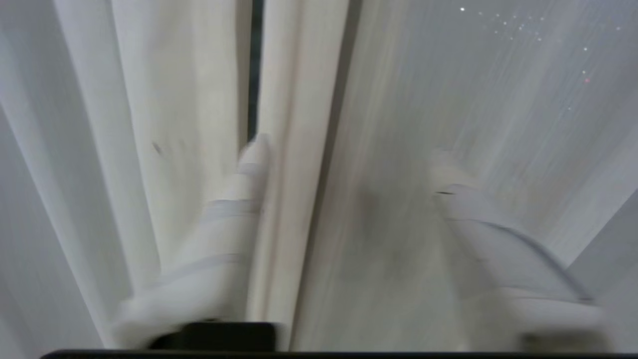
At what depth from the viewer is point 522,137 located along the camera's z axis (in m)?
0.471

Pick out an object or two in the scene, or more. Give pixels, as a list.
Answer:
- thin dark slit (255,60)
- curtains (174,99)

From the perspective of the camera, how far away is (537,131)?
0.467 metres

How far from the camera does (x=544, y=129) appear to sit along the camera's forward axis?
46.3 centimetres

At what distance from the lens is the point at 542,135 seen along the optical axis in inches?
18.28

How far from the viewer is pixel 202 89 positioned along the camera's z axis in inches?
16.58
